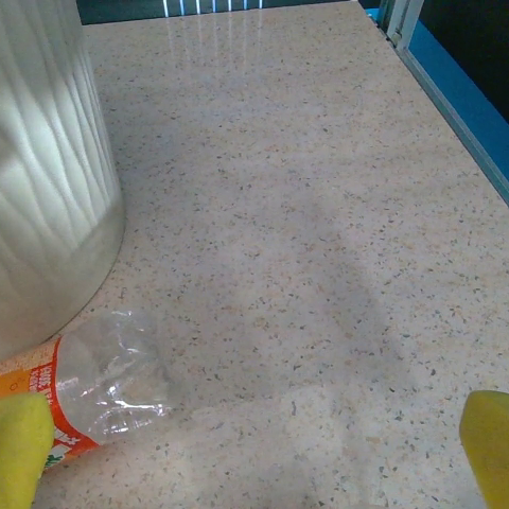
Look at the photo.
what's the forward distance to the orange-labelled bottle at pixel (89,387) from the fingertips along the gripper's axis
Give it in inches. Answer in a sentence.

The along-axis distance from the fingertips to the orange-labelled bottle at pixel (89,387) works out to 3 in.

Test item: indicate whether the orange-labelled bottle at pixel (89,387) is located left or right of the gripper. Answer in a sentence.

To bring the tool in line with the orange-labelled bottle at pixel (89,387), nudge it left.

